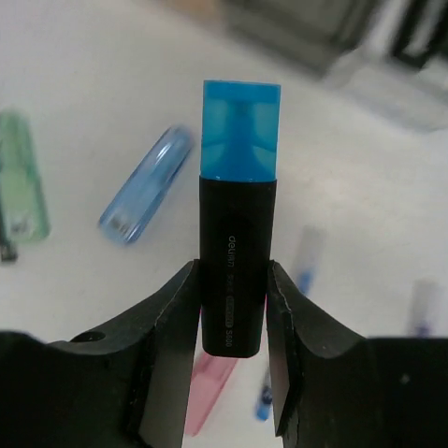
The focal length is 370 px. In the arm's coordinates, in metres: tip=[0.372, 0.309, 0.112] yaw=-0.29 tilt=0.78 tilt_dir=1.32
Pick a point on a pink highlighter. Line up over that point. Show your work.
Pink highlighter: at (210, 373)
Where the gripper would land: (234, 270)
Error right in the image ≈ -0.023 m
Error up in the image ≈ -0.094 m
Image right, in the arm's axes = (cos(yaw), sin(yaw)) = (cos(-0.29), sin(-0.29)) = (0.958, -0.286)
Image up, in the arm's axes = (-sin(yaw), cos(yaw)) = (0.286, 0.958)
Move = error right × image right + error up × image up = -0.023 × (0.958, -0.286) + (-0.094) × (0.286, 0.958) = (-0.049, -0.083) m
Target = tip + move = (0.372, 0.309) + (-0.049, -0.083) = (0.323, 0.226) m
Distance to move = √((-0.049)² + (-0.083)²) = 0.096 m
Lined up before the move (within 0.02 m)? 0.096 ≥ 0.02, so no
